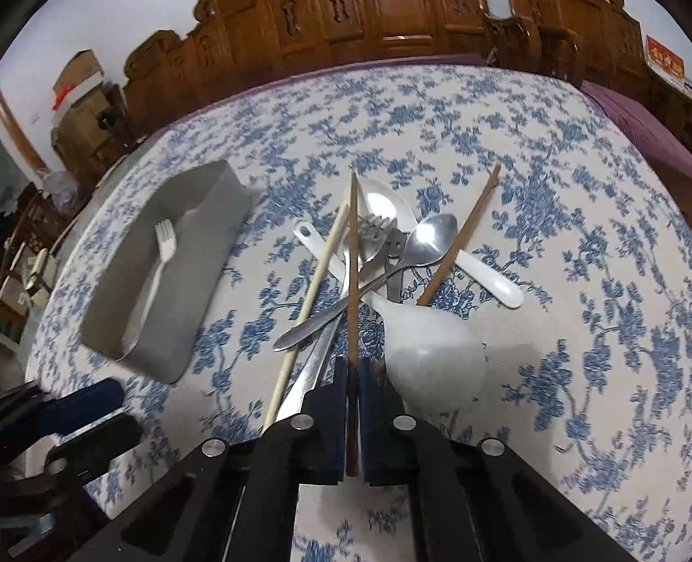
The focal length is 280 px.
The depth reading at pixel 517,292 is 5.9 inches.
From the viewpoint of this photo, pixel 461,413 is 5.2 inches away.
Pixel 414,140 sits 10.9 inches from the camera.
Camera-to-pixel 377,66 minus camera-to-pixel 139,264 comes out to 22.7 inches.
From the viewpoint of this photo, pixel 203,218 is 8.2 inches away.
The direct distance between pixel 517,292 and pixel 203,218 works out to 9.3 inches.
